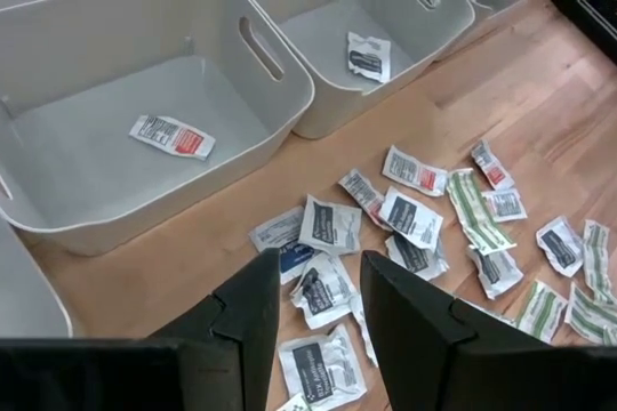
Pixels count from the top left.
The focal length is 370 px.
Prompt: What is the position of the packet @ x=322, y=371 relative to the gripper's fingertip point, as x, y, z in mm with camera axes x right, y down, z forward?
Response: (13, 95, 148)

